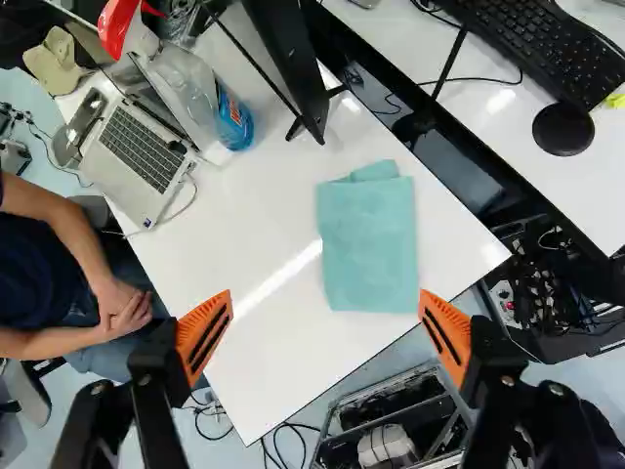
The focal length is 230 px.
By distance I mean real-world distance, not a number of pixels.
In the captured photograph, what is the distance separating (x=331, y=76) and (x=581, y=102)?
0.415m

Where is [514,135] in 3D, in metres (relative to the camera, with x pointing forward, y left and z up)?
(0.384, -0.321, 0.180)

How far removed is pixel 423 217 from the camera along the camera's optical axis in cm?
41.1

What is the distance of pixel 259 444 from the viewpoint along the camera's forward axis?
1.260 metres

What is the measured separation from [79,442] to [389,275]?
15.06 inches

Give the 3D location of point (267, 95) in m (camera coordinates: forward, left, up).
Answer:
(0.507, 0.119, 0.322)

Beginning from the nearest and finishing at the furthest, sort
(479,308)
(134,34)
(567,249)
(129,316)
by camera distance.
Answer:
(134,34) < (129,316) < (567,249) < (479,308)

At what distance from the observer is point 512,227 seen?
0.965m

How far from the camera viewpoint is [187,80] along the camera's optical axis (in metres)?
0.363

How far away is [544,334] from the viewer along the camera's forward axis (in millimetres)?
867

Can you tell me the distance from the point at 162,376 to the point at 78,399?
0.032 metres

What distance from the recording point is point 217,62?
54.0 centimetres

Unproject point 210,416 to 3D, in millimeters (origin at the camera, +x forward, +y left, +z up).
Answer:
(1338, 644, -1003)

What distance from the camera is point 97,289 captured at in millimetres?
642

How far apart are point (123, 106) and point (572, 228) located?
0.995 metres

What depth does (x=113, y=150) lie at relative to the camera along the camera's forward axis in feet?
1.914

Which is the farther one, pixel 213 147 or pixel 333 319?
pixel 213 147

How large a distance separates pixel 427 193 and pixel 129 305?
83.7 cm

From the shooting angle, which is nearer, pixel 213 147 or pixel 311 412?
pixel 213 147

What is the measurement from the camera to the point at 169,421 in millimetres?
89

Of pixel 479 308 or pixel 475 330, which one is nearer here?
pixel 475 330

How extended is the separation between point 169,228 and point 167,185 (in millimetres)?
99

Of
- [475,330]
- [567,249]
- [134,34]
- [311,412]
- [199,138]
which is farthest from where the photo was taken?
[311,412]
